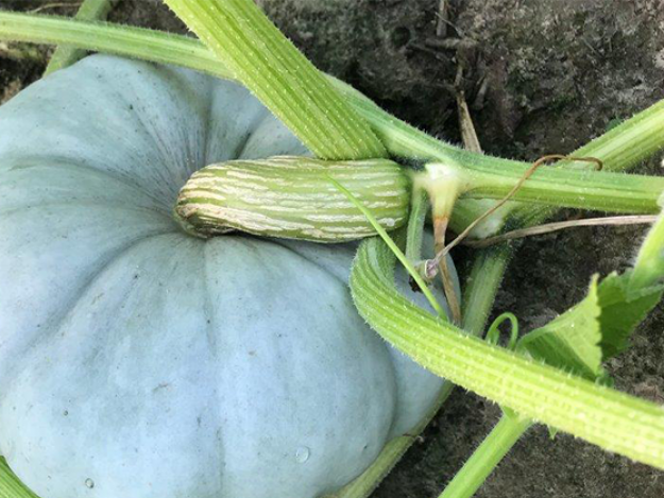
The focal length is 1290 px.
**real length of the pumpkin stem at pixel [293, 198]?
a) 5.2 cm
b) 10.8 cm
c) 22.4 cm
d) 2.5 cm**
b) 10.8 cm

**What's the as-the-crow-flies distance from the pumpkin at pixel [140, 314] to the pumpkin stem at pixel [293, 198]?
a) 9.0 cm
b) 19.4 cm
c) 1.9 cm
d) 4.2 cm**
a) 9.0 cm

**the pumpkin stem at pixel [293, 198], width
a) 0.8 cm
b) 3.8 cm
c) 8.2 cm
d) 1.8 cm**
b) 3.8 cm

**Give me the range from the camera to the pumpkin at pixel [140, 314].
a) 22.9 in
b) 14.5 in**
a) 22.9 in

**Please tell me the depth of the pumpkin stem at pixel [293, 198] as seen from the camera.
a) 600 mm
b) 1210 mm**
a) 600 mm

